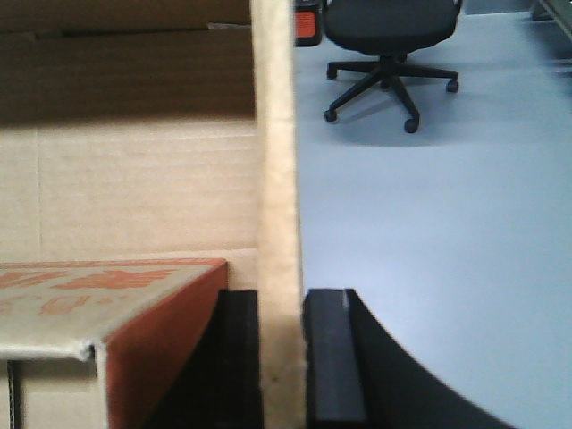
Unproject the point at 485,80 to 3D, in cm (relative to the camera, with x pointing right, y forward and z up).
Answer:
(85.4, 191.1, 50.7)

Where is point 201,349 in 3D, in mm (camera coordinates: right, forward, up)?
(-17, 86, -29)

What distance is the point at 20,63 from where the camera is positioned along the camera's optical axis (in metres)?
0.298

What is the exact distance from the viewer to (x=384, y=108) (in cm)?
188.4

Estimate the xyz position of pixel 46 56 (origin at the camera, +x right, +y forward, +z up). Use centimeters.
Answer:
(-15.5, 28.7, 9.2)

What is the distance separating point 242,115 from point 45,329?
0.167 meters

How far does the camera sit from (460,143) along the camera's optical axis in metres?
1.705

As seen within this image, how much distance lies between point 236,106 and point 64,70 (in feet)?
0.385

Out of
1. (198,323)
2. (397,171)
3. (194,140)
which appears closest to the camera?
(198,323)

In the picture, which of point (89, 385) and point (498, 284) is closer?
point (89, 385)

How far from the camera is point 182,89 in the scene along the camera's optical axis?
25.8cm

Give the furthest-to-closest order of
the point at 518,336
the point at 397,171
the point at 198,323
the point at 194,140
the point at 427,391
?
1. the point at 397,171
2. the point at 518,336
3. the point at 194,140
4. the point at 198,323
5. the point at 427,391

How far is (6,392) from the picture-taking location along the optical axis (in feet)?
0.704

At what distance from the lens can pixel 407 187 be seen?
63.85 inches

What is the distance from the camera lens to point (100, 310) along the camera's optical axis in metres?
0.116

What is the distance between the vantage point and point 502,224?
1.483 m

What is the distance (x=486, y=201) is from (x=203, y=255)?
156.2 centimetres

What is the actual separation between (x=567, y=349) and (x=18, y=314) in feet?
4.021

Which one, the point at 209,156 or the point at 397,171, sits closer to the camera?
the point at 209,156

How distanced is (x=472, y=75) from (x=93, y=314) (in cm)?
210.4

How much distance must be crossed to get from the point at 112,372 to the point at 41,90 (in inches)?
8.71

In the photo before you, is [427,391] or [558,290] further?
[558,290]

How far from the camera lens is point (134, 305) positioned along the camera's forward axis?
0.395ft
